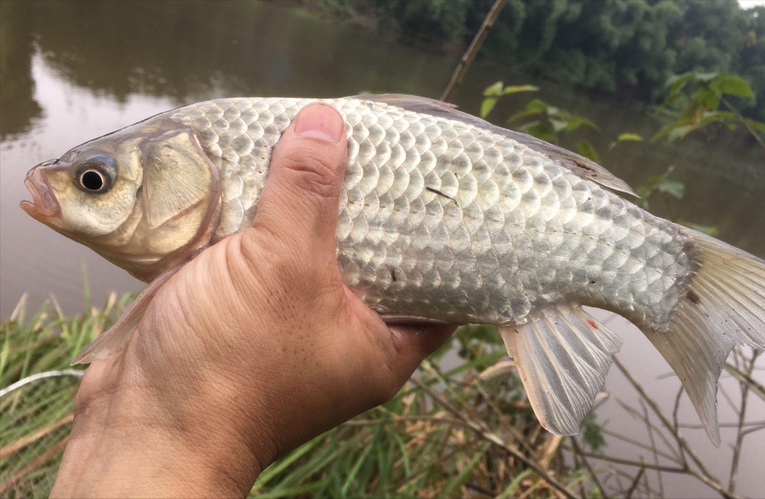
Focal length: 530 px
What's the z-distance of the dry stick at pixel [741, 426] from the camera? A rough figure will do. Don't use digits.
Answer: Twelve inches
